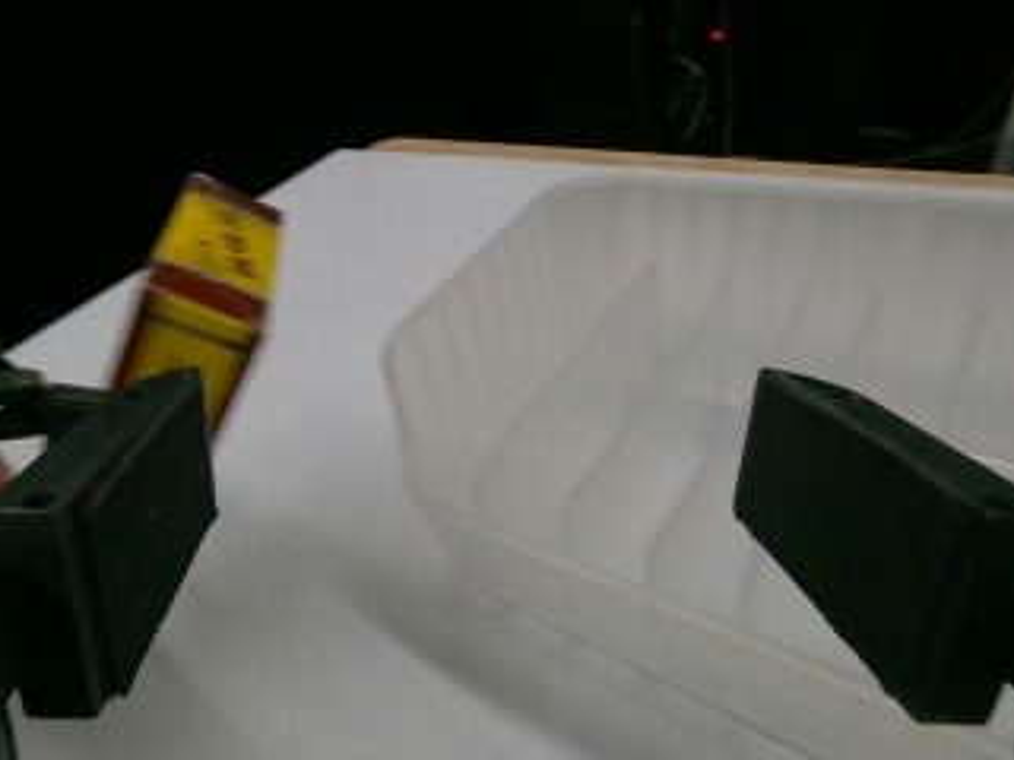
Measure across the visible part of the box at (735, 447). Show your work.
Actual size ≈ 17.0 cm
Opposite edges: (735, 178), (735, 714)
Size in the image = 714 - 178 = 536 px
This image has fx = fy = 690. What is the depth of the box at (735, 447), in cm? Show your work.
Depth = focal length · actual size / size in the image = 690 · 17.0 / 536 = 21.9 cm
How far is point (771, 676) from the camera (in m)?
0.16
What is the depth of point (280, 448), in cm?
32.5
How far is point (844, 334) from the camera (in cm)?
23.0
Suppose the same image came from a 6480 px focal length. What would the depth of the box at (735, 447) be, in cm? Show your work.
Depth = focal length · actual size / size in the image = 6480 · 17.0 / 536 = 205.5 cm
